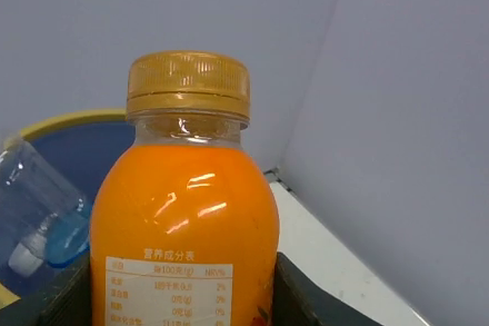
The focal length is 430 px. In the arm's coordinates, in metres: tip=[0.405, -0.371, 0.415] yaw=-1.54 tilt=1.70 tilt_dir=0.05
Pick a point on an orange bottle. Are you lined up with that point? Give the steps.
Orange bottle: at (185, 221)
Going straight down, the gripper lands at: (182, 285)
Error right in the image: about -0.002 m
Error up in the image: about -0.011 m (measured parallel to the ground, though from here the point appears above the landing spot)
Image right, in the arm's axes = (cos(yaw), sin(yaw)) = (cos(-1.54), sin(-1.54)) = (0.031, -1.000)
Image up, in the arm's axes = (-sin(yaw), cos(yaw)) = (1.000, 0.031)
Move = error right * image right + error up * image up = -0.002 * (0.031, -1.000) + (-0.011) * (1.000, 0.031) = (-0.011, 0.002) m
Target = tip + move = (0.405, -0.371) + (-0.011, 0.002) = (0.394, -0.369) m
Distance to move = sqrt((-0.011)^2 + 0.002^2) = 0.011 m
Lined up (within 0.02 m)? 0.011 < 0.02, so yes
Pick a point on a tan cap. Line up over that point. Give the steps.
Tan cap: at (170, 79)
Going straight down, the gripper lands at: (182, 285)
Error right in the image: about -0.010 m
Error up in the image: about 0.024 m
Image right, in the arm's axes = (cos(yaw), sin(yaw)) = (cos(-1.54), sin(-1.54)) = (0.031, -1.000)
Image up, in the arm's axes = (-sin(yaw), cos(yaw)) = (1.000, 0.031)
Move = error right * image right + error up * image up = -0.010 * (0.031, -1.000) + 0.024 * (1.000, 0.031) = (0.024, 0.011) m
Target = tip + move = (0.405, -0.371) + (0.024, 0.011) = (0.429, -0.360) m
Distance to move = sqrt(0.024^2 + 0.011^2) = 0.026 m
Lined up to begin with (within 0.02 m)? 0.026 >= 0.02, so no
